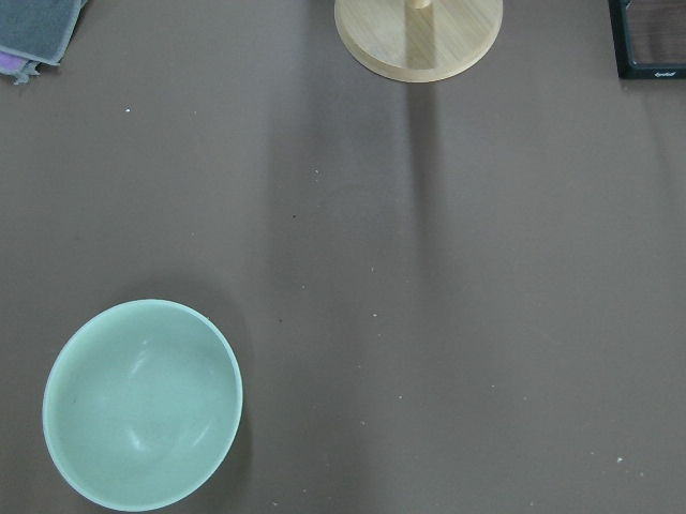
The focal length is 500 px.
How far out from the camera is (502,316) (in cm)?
38.5

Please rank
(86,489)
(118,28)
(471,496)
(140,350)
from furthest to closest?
(118,28) → (140,350) → (471,496) → (86,489)

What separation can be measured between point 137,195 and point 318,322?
191mm

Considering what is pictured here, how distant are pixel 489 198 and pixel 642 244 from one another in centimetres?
12.4

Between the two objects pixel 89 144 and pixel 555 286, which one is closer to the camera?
pixel 555 286

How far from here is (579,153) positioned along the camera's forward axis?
412mm

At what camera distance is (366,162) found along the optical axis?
1.380 ft

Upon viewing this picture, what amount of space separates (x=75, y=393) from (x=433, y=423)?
0.857ft

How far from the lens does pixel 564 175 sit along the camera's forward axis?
409mm

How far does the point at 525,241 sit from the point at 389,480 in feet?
0.694

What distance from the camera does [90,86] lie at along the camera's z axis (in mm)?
452

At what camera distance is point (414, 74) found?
1.413 feet

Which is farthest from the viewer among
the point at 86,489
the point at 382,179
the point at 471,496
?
the point at 382,179

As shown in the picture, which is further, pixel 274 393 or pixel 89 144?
pixel 89 144

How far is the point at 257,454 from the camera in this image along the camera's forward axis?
14.60 inches

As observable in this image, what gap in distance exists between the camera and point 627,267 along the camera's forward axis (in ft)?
1.275

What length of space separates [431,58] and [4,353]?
16.98 inches

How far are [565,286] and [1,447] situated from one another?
45.6 centimetres

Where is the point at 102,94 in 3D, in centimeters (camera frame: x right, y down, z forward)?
(-22.0, -14.6, 44.9)

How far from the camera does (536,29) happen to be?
17.40 inches

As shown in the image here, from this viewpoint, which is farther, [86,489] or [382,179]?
[382,179]

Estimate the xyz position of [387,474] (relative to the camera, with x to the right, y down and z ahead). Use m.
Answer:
(0.032, 0.161, 0.363)

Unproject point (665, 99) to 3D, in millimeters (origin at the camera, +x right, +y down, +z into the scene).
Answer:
(273, -133, 420)
